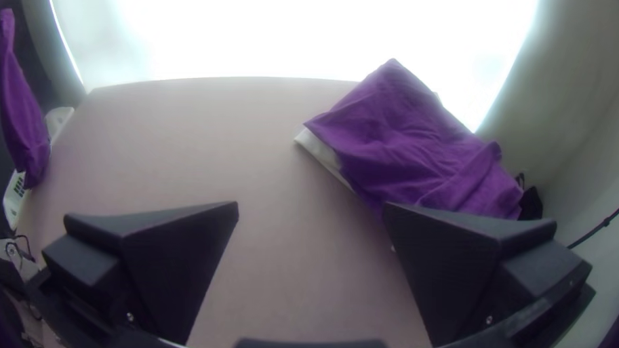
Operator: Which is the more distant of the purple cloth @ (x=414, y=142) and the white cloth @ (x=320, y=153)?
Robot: The white cloth
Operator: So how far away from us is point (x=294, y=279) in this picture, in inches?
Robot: About 11.3 in
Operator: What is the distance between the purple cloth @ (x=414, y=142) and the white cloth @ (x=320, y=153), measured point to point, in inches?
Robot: About 5.9 in
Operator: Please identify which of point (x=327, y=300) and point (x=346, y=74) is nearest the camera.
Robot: Point (x=327, y=300)
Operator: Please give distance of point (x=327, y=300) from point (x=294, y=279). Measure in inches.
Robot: About 2.0 in
